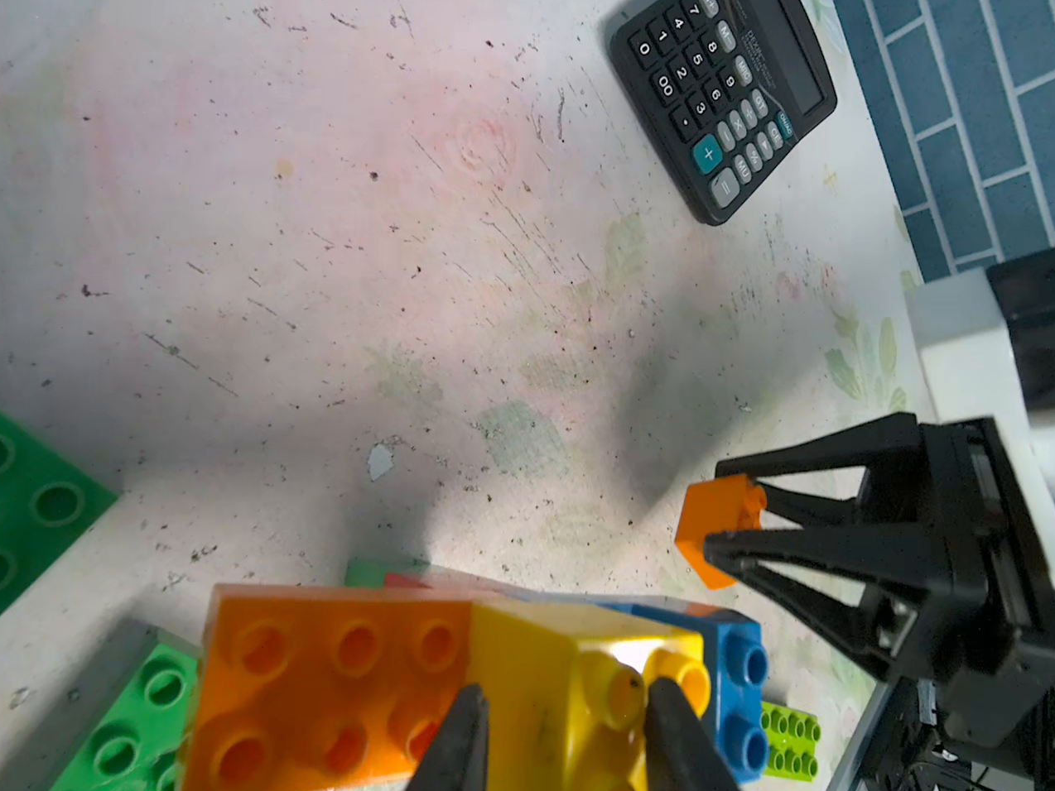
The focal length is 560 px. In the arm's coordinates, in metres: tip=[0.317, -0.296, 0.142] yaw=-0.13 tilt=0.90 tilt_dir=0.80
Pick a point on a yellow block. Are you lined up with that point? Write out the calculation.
Yellow block: pixel (566, 662)
Where the gripper would land, going straight down: (568, 688)
Error right in the image ≈ -0.008 m
Error up in the image ≈ 0.007 m
Image right, in the arm's axes = (cos(yaw), sin(yaw)) = (cos(-0.13), sin(-0.13)) = (0.992, -0.130)
Image up, in the arm's axes = (-sin(yaw), cos(yaw)) = (0.130, 0.992)
Move = error right · image right + error up · image up = -0.008 · (0.992, -0.130) + 0.007 · (0.130, 0.992) = (-0.007, 0.008) m
Goal = tip + move = (0.317, -0.296) + (-0.007, 0.008) = (0.310, -0.288) m
Distance to move = √((-0.007)² + 0.008²) = 0.011 m
Lined up (within 0.02 m)? 0.011 < 0.02, so yes
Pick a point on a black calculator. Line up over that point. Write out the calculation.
Black calculator: pixel (721, 69)
Where the gripper would land, going straight down: (568, 688)
Error right in the image ≈ 0.190 m
Error up in the image ≈ 0.269 m
Image right, in the arm's axes = (cos(yaw), sin(yaw)) = (cos(-0.13), sin(-0.13)) = (0.992, -0.130)
Image up, in the arm's axes = (-sin(yaw), cos(yaw)) = (0.130, 0.992)
Move = error right · image right + error up · image up = 0.190 · (0.992, -0.130) + 0.269 · (0.130, 0.992) = (0.223, 0.242) m
Goal = tip + move = (0.317, -0.296) + (0.223, 0.242) = (0.540, -0.054) m
Distance to move = √(0.223² + 0.242²) = 0.329 m
Lined up before moving (within 0.02 m)? 0.329 ≥ 0.02, so no
